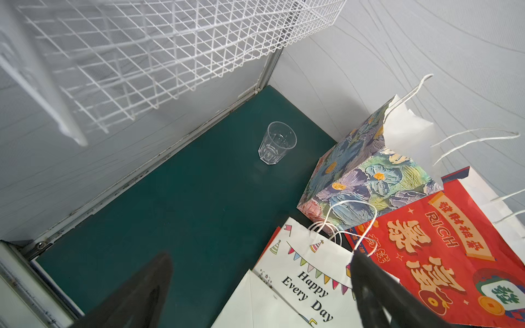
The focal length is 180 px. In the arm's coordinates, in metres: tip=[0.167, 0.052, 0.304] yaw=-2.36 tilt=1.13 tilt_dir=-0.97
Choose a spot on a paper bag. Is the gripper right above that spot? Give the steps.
Paper bag: at (376, 169)
Spot straight below the gripper: (197, 288)
Error right in the image ≈ 0.241 m
Error up in the image ≈ 0.154 m
Image right, in the arm's axes = (cos(yaw), sin(yaw)) = (cos(-2.36), sin(-2.36)) = (-0.710, -0.704)
Image up, in the arm's axes = (-sin(yaw), cos(yaw)) = (0.704, -0.710)
Move = error right × image right + error up × image up = 0.241 × (-0.710, -0.704) + 0.154 × (0.704, -0.710) = (-0.063, -0.279) m
Target = tip + move = (0.167, 0.052) + (-0.063, -0.279) = (0.104, -0.227) m
Distance to move = √((-0.063)² + (-0.279)²) = 0.286 m
Lined up (within 0.02 m)? 0.286 ≥ 0.02, so no
